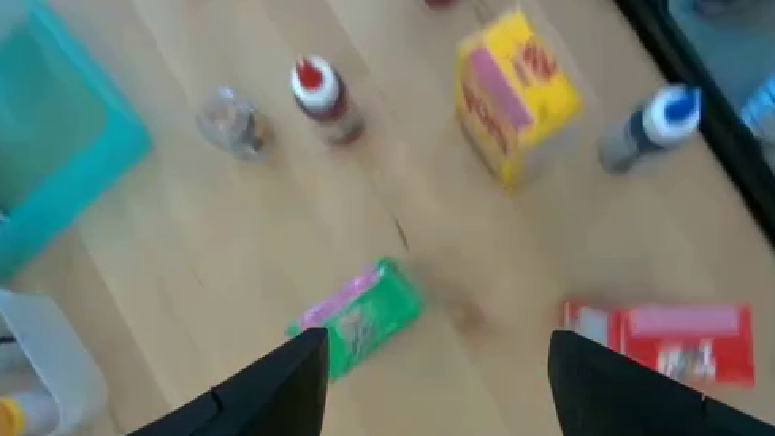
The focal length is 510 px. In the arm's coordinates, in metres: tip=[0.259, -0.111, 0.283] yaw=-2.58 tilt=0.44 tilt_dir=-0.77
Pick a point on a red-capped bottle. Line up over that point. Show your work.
Red-capped bottle: pixel (316, 83)
Going straight down, the gripper lands at: (447, 314)
Gap right in the picture ≈ -0.077 m
Gap up in the picture ≈ 0.144 m
Picture right, in the arm's axes = (cos(yaw), sin(yaw)) = (cos(-2.58), sin(-2.58)) = (-0.846, -0.533)
Picture up, in the arm's axes = (-sin(yaw), cos(yaw)) = (0.533, -0.846)
Move = gap right · picture right + gap up · picture up = -0.077 · (-0.846, -0.533) + 0.144 · (0.533, -0.846) = (0.142, -0.081) m
Target = tip + move = (0.259, -0.111) + (0.142, -0.081) = (0.401, -0.192) m
Distance to move = √(0.142² + (-0.081)²) = 0.163 m
Already lined up (within 0.02 m)? 0.163 ≥ 0.02, so no
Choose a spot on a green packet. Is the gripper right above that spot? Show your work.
Green packet: pixel (376, 305)
Going straight down, the gripper lands at: (447, 314)
Gap right in the picture ≈ -0.037 m
Gap up in the picture ≈ 0.008 m
Picture right, in the arm's axes = (cos(yaw), sin(yaw)) = (cos(-2.58), sin(-2.58)) = (-0.846, -0.533)
Picture up, in the arm's axes = (-sin(yaw), cos(yaw)) = (0.533, -0.846)
Move = gap right · picture right + gap up · picture up = -0.037 · (-0.846, -0.533) + 0.008 · (0.533, -0.846) = (0.036, 0.013) m
Target = tip + move = (0.259, -0.111) + (0.036, 0.013) = (0.295, -0.098) m
Distance to move = √(0.036² + 0.013²) = 0.038 m
Lined up (within 0.02 m)? 0.038 ≥ 0.02, so no
